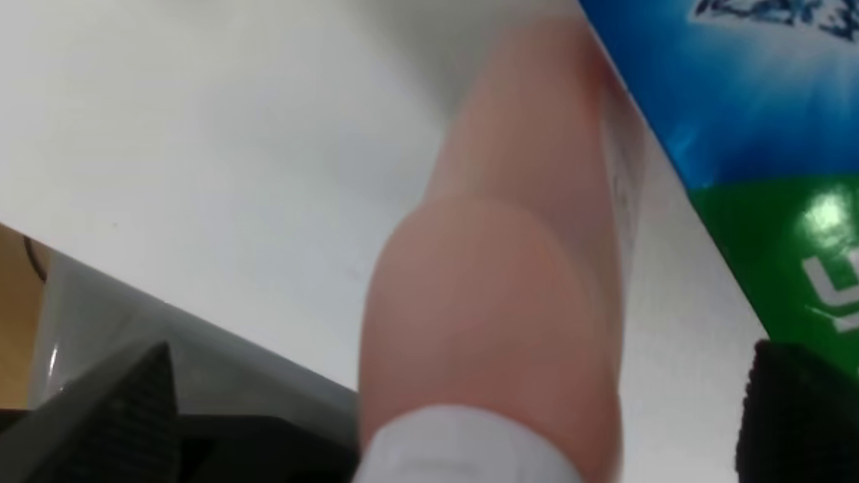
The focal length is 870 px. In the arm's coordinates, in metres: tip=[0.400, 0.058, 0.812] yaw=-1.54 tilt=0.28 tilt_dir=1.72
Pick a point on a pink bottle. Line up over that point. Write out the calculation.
Pink bottle: at (510, 275)
Going straight down, the gripper lands at: (538, 190)
Error right in the image ≈ 0.007 m (measured parallel to the ground, though from here the point appears left of the landing spot)
Error up in the image ≈ 0.027 m (measured parallel to the ground, though from here the point appears below the landing spot)
Image right, in the arm's axes = (cos(yaw), sin(yaw)) = (cos(-1.54), sin(-1.54)) = (0.031, -1.000)
Image up, in the arm's axes = (-sin(yaw), cos(yaw)) = (1.000, 0.031)
Move = error right × image right + error up × image up = 0.007 × (0.031, -1.000) + 0.027 × (1.000, 0.031) = (0.027, -0.006) m
Goal = tip + move = (0.400, 0.058) + (0.027, -0.006) = (0.427, 0.052) m
Distance to move = √(0.027² + (-0.006)²) = 0.028 m
Lined up to begin with (within 0.02 m)? 0.028 ≥ 0.02, so no
